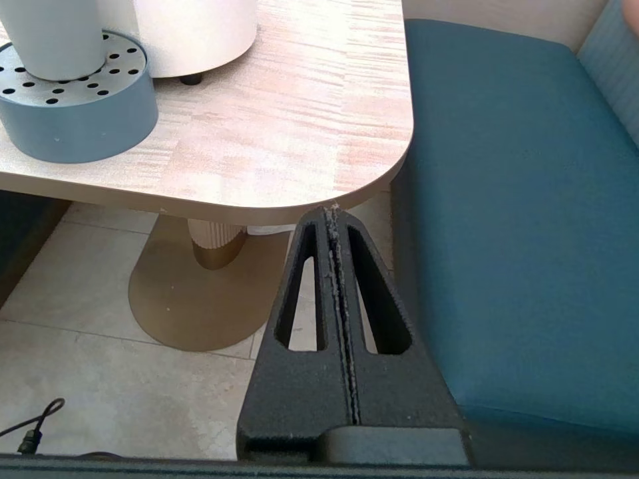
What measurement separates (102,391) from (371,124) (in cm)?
85.8

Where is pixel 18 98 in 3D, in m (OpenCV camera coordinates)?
(-0.210, -0.098, 0.280)

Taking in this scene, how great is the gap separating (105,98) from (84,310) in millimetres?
888

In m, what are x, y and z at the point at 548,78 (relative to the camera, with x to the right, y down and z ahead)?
(0.562, -0.400, 1.098)

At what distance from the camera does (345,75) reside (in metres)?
0.446

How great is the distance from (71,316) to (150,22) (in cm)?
88.8

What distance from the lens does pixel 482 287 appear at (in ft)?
2.210

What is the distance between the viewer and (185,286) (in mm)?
1105

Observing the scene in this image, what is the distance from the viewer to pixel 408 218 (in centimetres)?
85.6

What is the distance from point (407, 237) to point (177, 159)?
0.590 meters

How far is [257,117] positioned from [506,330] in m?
0.472

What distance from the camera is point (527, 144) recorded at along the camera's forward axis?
35.90 inches

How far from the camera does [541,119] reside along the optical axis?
3.208 ft

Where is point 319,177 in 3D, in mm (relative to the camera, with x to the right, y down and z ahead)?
(-2, -49, 337)

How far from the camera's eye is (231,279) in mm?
1137

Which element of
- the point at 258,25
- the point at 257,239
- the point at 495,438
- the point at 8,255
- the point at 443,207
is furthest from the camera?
the point at 257,239

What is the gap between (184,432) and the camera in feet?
2.901

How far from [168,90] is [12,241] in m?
0.835

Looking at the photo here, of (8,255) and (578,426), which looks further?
(8,255)

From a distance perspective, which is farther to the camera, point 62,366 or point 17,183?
point 62,366

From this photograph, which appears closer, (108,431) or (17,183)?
(17,183)

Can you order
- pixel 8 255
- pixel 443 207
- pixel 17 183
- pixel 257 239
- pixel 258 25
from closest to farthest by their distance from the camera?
pixel 17 183, pixel 258 25, pixel 443 207, pixel 8 255, pixel 257 239
